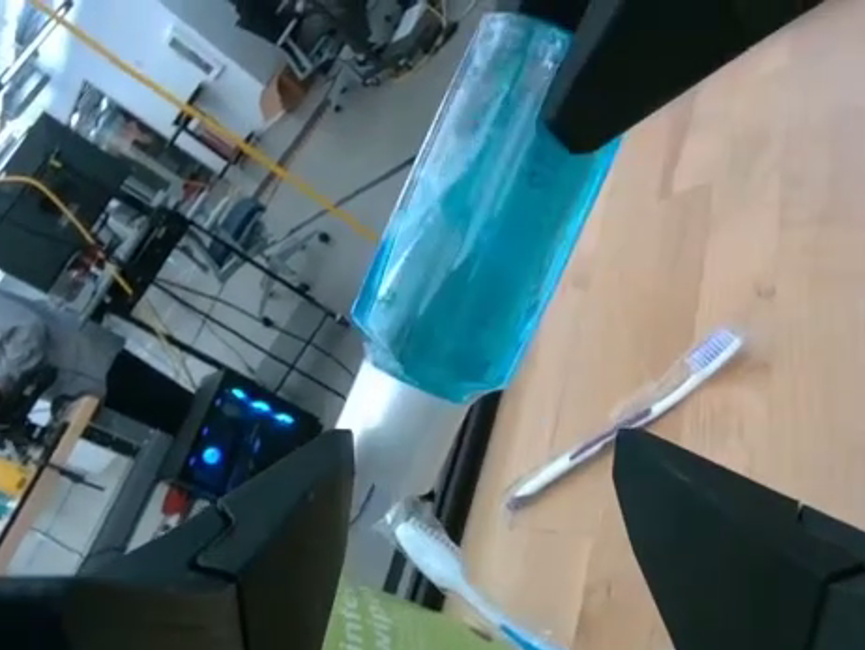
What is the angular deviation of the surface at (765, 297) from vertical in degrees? 90
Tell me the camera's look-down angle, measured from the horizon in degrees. 31
